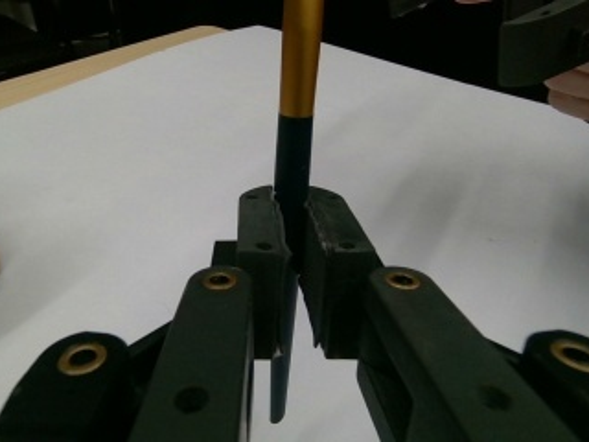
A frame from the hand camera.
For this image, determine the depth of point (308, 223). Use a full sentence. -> The z-distance from the camera to point (308, 223) is 0.095 m.
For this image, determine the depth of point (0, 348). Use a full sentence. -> The z-distance from the camera to point (0, 348) is 0.166 m.
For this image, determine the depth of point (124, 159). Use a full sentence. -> The z-distance from the camera to point (124, 159) is 0.286 m.
